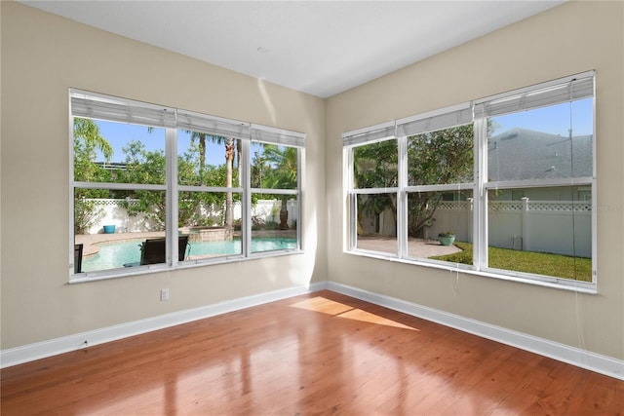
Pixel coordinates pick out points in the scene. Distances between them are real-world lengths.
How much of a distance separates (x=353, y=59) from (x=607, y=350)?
3459 millimetres

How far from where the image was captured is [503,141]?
3037 millimetres

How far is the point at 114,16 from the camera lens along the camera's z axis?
2.75m

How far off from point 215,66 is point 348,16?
171cm

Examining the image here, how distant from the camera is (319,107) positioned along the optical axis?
4777 millimetres

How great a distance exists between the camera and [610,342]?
2.38 meters

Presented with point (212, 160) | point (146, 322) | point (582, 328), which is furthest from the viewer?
point (212, 160)

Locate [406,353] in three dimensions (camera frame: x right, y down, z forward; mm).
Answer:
(811, 1252, 2729)

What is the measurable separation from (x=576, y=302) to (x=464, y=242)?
103 cm

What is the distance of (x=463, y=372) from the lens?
7.91 feet

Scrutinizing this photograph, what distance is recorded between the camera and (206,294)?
11.9ft

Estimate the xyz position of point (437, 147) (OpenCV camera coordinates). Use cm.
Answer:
(141, -68, 356)

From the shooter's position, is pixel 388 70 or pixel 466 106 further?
pixel 388 70

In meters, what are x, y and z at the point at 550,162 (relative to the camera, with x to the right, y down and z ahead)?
(2.07, -0.40, 2.76)

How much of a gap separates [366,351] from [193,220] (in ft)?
7.52

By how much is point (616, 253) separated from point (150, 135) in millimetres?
4226

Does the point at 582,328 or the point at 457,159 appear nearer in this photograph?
the point at 582,328

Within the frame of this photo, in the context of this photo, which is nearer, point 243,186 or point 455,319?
point 455,319

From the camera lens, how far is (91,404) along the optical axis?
80.4 inches

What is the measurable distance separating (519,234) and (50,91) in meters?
4.39

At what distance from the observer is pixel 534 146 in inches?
112

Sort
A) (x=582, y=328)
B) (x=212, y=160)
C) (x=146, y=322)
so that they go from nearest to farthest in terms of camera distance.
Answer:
(x=582, y=328)
(x=146, y=322)
(x=212, y=160)

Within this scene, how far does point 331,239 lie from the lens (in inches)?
188
